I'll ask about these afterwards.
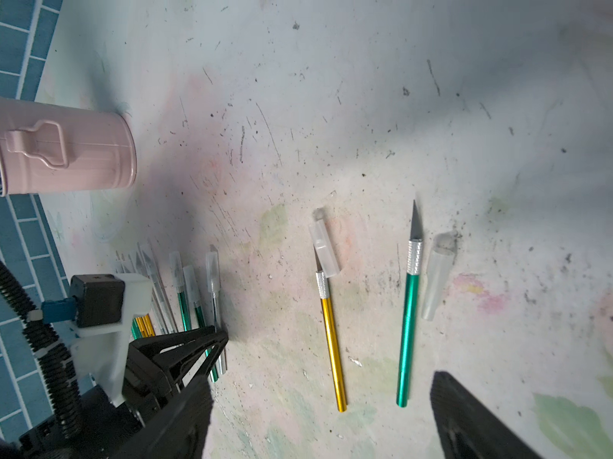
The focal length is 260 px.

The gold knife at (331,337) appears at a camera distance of 20.6 cm.
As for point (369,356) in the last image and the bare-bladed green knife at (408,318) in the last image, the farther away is point (369,356) in the last image.
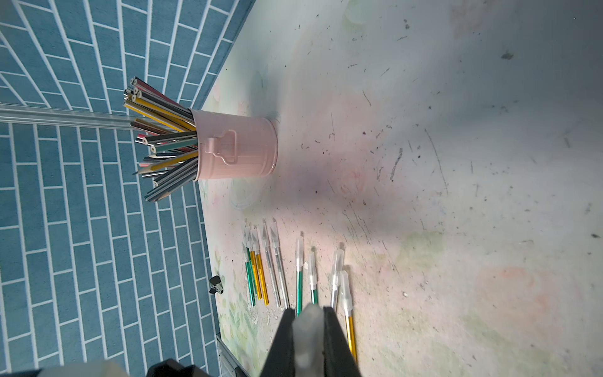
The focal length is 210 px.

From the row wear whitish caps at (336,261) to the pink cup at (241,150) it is 18.8 cm.
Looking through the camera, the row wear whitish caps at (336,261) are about 25.6 cm away.
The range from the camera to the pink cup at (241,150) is 29.7 cm.
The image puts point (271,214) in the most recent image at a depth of 37.2 cm.
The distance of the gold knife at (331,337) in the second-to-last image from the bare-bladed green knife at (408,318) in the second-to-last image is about 6.7 cm.
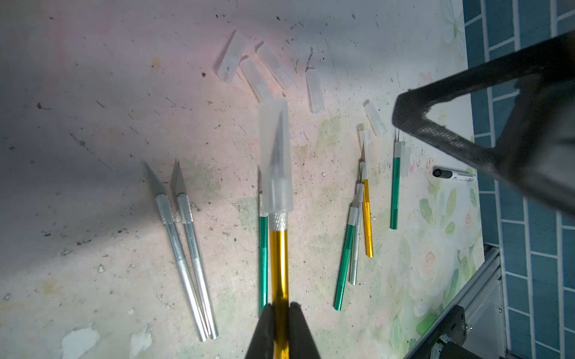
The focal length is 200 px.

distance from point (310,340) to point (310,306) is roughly 16.5 cm
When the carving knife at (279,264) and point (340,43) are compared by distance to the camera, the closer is the carving knife at (279,264).
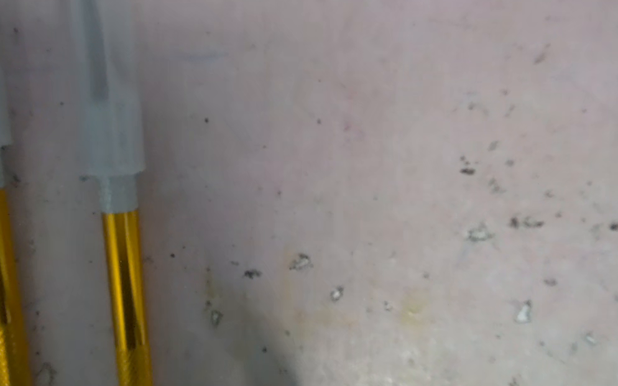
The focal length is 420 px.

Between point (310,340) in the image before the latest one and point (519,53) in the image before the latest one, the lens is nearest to point (310,340) in the image before the latest one.
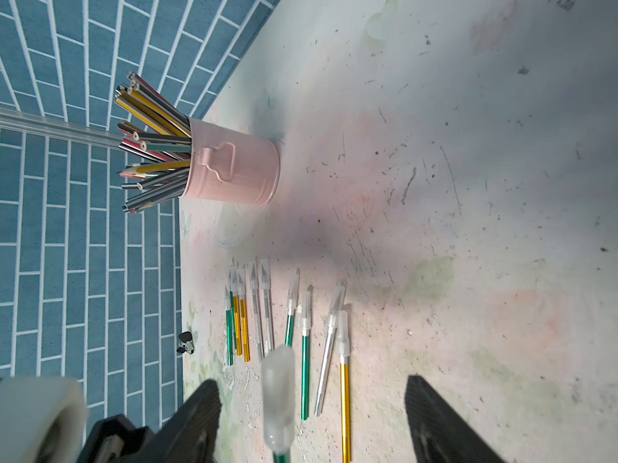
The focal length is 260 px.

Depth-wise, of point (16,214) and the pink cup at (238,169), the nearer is the pink cup at (238,169).
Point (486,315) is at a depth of 17.2 cm.
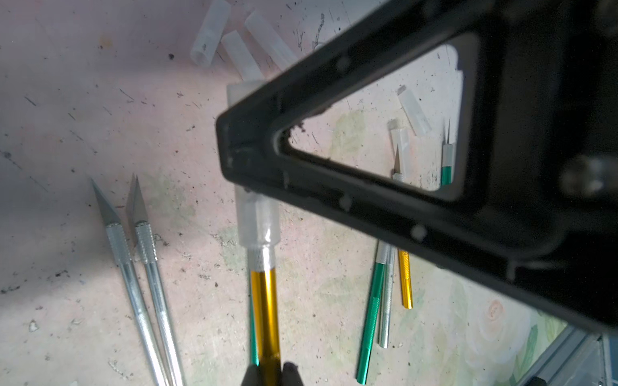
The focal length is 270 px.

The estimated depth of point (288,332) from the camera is 18.9 cm.
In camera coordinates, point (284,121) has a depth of 6.6 cm.
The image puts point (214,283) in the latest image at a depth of 16.1 cm.
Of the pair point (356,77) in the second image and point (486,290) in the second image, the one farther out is point (356,77) in the second image.
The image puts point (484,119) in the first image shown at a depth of 13.1 cm.
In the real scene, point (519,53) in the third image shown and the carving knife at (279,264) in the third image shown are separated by 13.8 cm, point to point.
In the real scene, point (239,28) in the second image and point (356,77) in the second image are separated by 31.2 cm, point to point.
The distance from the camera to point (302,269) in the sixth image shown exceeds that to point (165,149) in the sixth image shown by 5.0 cm.
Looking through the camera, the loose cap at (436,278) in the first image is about 14.7 cm away.
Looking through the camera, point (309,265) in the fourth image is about 9.4 cm away.
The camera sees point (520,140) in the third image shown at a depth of 9.0 cm.
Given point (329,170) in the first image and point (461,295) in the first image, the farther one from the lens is point (329,170) in the first image.
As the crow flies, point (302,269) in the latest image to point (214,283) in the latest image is 6.5 cm.
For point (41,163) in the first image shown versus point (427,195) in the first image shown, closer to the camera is point (427,195) in the first image shown.
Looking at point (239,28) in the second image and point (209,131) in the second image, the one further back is point (239,28) in the second image.
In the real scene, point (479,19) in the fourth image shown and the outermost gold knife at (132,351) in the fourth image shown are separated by 9.6 cm, point to point.
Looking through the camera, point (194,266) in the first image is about 31.4 cm away.
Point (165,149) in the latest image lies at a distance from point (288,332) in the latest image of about 14.1 cm.
